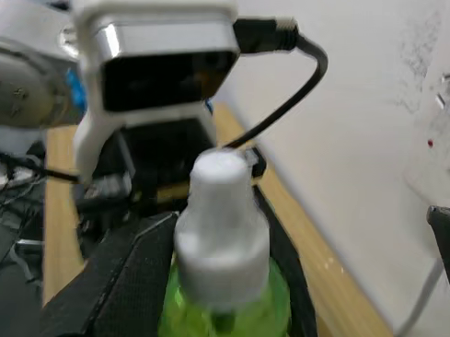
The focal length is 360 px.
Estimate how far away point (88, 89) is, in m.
0.117
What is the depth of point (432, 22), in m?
0.265
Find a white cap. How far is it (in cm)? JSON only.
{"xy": [221, 229], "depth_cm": 9.0}
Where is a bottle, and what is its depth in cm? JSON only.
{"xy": [223, 326], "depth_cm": 10.2}
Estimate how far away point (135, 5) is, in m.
0.097
